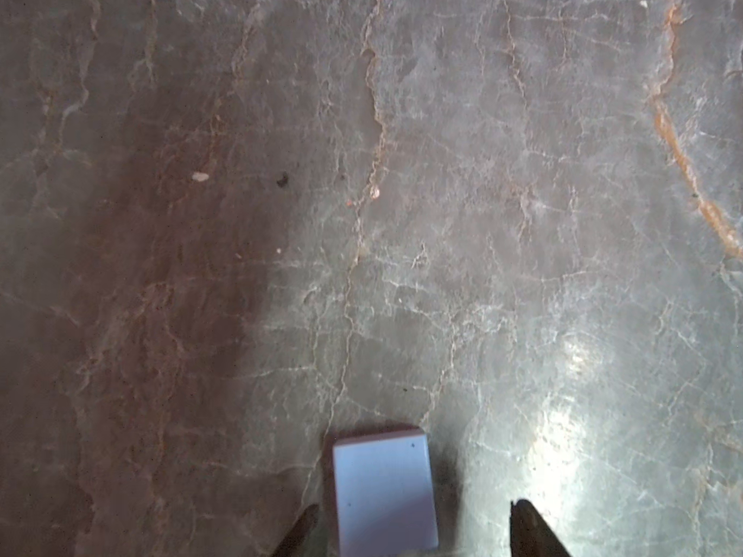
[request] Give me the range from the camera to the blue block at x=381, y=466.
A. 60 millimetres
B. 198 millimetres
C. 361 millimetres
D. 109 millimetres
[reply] D
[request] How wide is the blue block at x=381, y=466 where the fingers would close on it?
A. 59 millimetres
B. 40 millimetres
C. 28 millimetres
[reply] C
